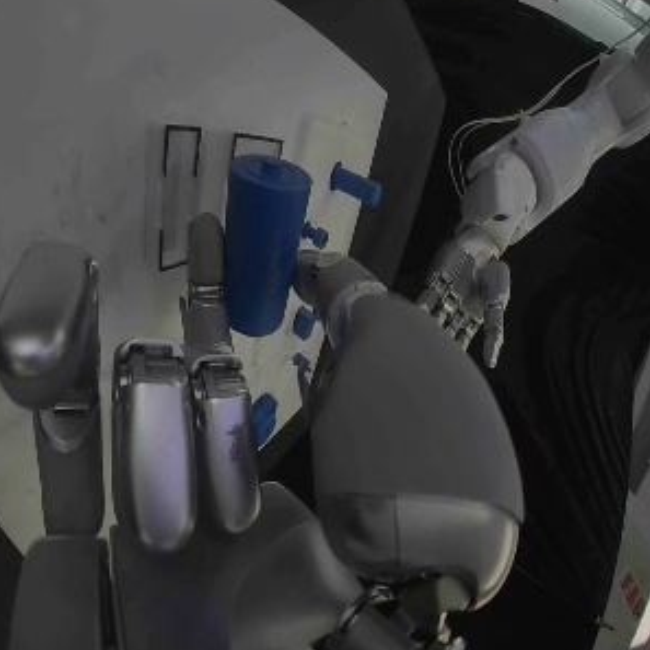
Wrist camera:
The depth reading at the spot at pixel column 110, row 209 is 0.098 m.
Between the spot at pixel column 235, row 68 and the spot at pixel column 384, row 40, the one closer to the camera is the spot at pixel column 235, row 68.
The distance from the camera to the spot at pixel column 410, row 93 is 0.372 m.
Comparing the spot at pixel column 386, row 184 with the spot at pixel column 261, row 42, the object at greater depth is the spot at pixel column 386, row 184.
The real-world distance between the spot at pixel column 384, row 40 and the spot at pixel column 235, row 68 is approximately 0.214 m.
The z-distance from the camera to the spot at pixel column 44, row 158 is 0.066 m.
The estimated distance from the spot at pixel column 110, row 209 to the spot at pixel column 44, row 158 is 0.035 m.
